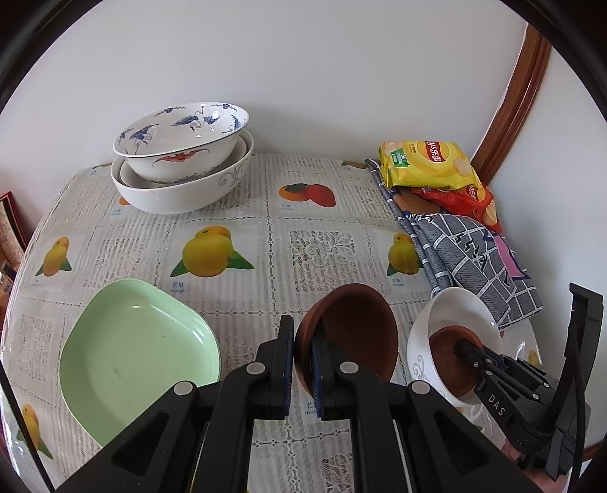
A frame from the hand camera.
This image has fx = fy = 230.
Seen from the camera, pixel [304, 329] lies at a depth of 4.1 in.
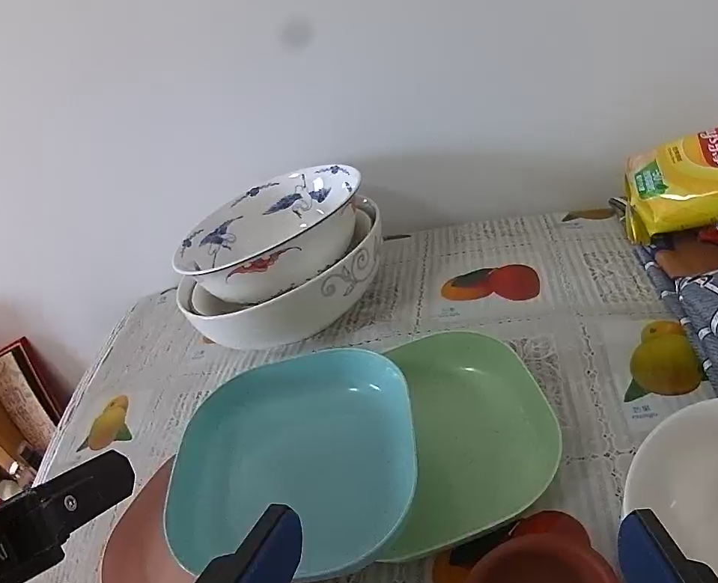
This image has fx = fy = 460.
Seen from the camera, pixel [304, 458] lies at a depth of 10.0 in.
